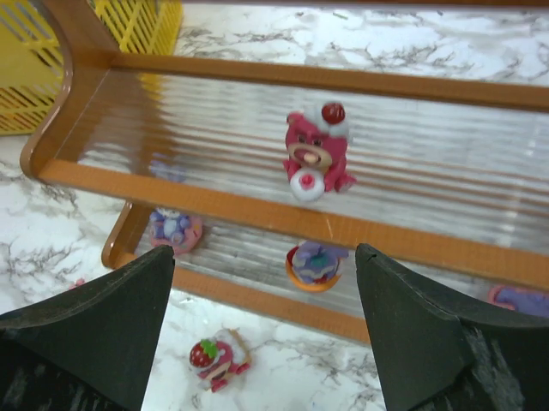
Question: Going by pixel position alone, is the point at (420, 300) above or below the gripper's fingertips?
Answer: Below

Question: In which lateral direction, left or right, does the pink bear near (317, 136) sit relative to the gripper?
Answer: Right

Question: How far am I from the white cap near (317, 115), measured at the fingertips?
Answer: ~8.1 centimeters

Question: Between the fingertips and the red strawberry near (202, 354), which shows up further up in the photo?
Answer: The fingertips

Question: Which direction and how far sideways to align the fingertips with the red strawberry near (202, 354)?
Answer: Left by 5.5 centimeters

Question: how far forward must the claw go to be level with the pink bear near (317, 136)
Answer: ~6.7 centimeters

